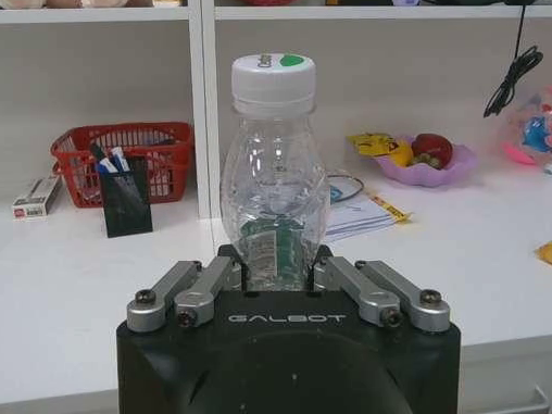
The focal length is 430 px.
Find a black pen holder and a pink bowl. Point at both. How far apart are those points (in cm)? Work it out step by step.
Black pen holder: at (126, 199), depth ≈ 66.3 cm
Pink bowl: at (419, 162), depth ≈ 84.3 cm
Gap in the image plane ≈ 53.2 cm
Depth gap = 84.3 − 66.3 = 18.0 cm
Straight-line distance = √(gap in the image plane² + depth gap²) = √(53.2² + 18.0²) = 56.2 cm
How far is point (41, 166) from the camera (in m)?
0.902
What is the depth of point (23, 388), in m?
0.406
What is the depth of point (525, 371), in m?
0.476
